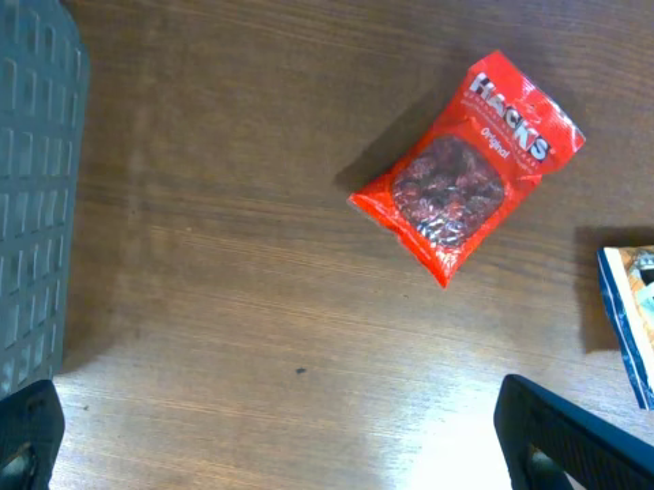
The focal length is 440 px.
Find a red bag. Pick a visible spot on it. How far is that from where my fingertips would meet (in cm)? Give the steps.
Where the fingertips would meet: pixel (277, 402), depth ≈ 9.5 cm
Red bag: pixel (503, 138), depth ≈ 35.1 cm
Forward = object depth − fingertip depth = 35.1 − 9.5 = 25.6 cm
Right of the fingertips ≈ 17.8 cm
Down from the fingertips ≈ -12.0 cm
Distance = √(forward² + right² + down²) = √(25.6² + 17.8² + (-12.0)²) = 33.4 cm
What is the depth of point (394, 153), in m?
0.381
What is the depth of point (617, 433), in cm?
7.1
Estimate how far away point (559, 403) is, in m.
0.080
